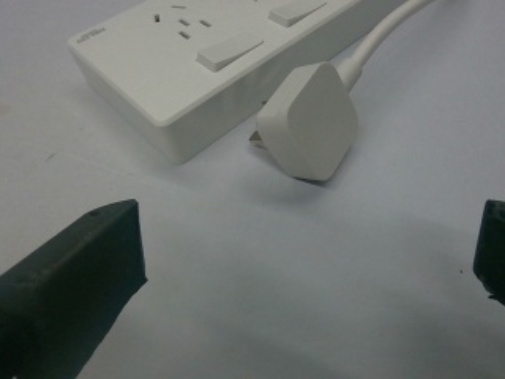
What's the minimum gripper opening that fits around the plug (cm)?
Best guess: 3.7 cm.

From the plug at x=308, y=119, how far is the strip at x=202, y=54 (cm)?
Approximately 6.1 cm.

distance from camera to the strip (cm)?
Estimated at 14.9 cm.

